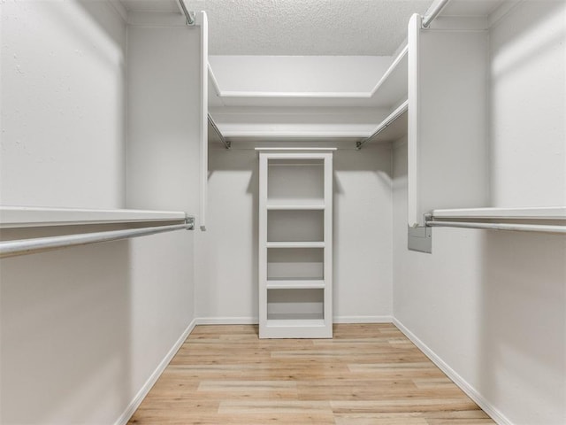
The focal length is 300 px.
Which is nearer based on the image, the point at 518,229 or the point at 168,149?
the point at 518,229

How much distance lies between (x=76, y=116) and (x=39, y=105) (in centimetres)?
17

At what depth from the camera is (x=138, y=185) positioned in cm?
131

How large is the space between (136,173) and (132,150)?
0.11m

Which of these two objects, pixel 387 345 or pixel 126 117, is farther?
pixel 387 345

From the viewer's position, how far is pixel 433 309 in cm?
190

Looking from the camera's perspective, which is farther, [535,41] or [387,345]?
[387,345]

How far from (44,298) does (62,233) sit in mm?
190

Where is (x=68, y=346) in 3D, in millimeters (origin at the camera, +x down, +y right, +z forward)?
(427, -683, 960)

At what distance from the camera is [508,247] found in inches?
49.8

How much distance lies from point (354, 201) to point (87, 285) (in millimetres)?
1999

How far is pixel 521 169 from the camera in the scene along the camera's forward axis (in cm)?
119

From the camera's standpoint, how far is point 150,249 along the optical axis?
1.62m

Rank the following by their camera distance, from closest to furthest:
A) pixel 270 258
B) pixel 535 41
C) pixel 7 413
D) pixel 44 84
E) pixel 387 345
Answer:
pixel 7 413, pixel 44 84, pixel 535 41, pixel 387 345, pixel 270 258

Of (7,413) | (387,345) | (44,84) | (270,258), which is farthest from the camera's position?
(270,258)

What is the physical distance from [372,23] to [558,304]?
1.93m

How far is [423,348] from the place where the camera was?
200 cm

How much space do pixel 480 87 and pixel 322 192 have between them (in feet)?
4.50

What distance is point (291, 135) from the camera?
2.23 metres

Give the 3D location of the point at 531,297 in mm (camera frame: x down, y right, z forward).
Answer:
(322, 940, 1139)

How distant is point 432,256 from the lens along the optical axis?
6.33ft

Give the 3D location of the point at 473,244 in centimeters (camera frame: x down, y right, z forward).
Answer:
(16, 95, 150)

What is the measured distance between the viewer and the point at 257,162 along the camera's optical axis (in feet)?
8.28
